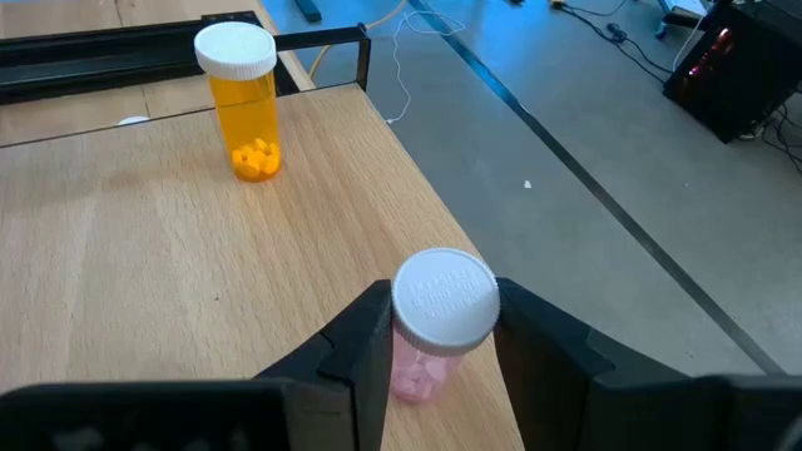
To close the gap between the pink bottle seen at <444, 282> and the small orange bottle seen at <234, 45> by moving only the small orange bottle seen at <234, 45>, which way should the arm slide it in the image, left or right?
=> right
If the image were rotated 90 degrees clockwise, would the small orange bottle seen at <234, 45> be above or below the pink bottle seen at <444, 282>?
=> above
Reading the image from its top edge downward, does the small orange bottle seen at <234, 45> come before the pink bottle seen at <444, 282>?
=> yes
